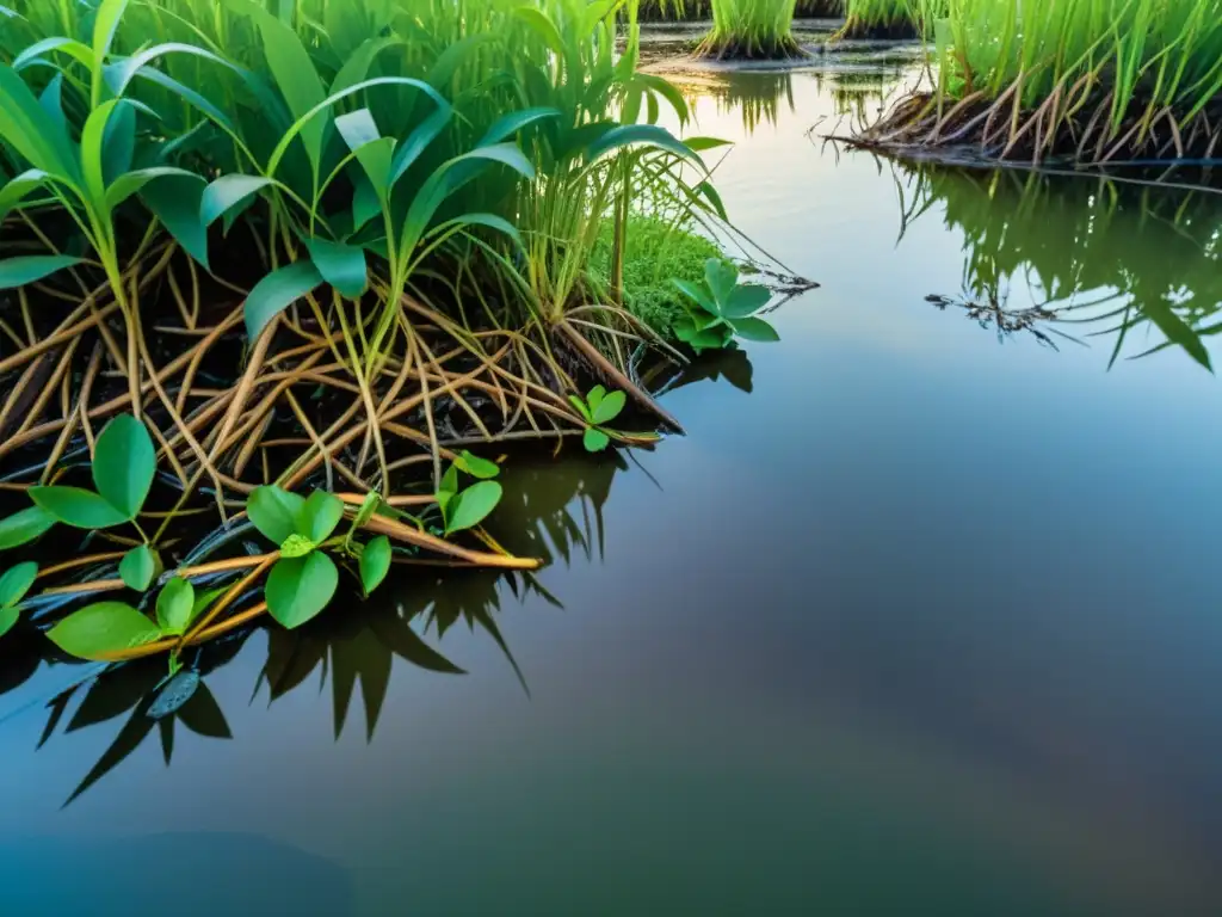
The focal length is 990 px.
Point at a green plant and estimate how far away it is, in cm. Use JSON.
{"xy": [722, 309], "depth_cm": 131.7}
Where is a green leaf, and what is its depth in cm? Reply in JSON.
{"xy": [103, 631], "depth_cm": 76.2}
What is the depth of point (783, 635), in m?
0.816
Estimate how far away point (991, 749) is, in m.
0.720
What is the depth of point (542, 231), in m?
1.135
